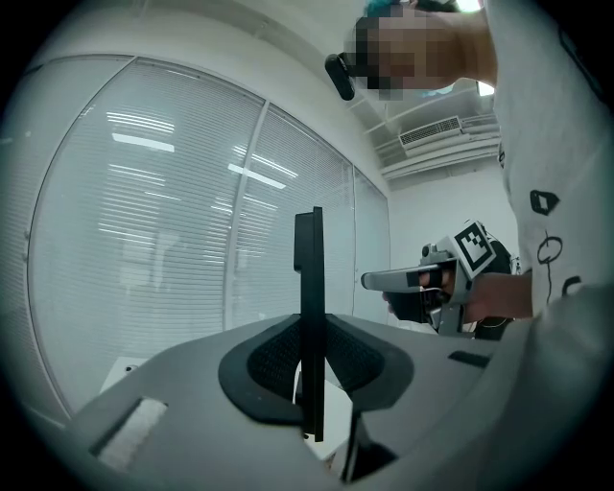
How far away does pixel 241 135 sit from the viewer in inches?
26.87

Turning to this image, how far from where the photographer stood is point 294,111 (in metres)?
0.951

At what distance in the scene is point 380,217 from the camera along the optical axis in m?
1.848

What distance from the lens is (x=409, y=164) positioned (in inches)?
68.23

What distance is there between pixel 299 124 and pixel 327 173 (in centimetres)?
47.9

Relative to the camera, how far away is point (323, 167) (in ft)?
3.765

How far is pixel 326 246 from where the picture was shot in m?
1.078

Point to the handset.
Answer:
(307, 289)

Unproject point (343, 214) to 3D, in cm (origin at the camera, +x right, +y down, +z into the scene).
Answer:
(32.5, -27.1, 125.7)

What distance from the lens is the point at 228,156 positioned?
2.104 ft

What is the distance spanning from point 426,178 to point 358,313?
2382 mm

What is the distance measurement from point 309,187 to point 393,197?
6.273 feet

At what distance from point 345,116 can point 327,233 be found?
173.8 centimetres

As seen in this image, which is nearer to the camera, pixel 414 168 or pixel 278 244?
pixel 278 244

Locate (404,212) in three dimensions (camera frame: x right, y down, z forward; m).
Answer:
(1.542, -0.513, 2.030)

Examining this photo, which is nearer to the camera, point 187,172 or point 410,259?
point 187,172

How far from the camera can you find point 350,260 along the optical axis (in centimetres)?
126.2

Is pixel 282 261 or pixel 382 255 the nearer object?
pixel 282 261
